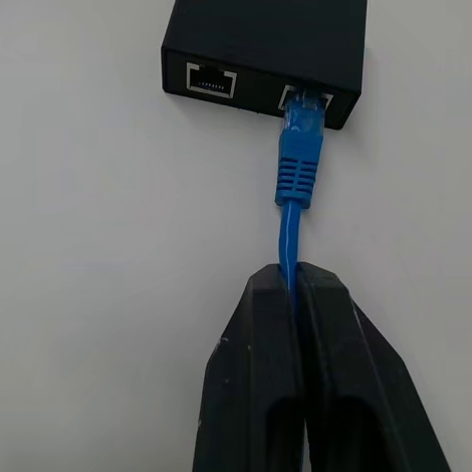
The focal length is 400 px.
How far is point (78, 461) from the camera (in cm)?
9.2
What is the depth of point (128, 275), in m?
0.103
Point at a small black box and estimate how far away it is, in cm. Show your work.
Location: (240, 54)
Opposite edges: (163, 64), (362, 64)
Size in the image = 362 - 163 = 199 px
Actual size ≈ 5.6 cm
Depth = focal length × actual size / size in the image = 400 × 5.6 / 199 = 11.3 cm
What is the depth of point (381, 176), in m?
0.127
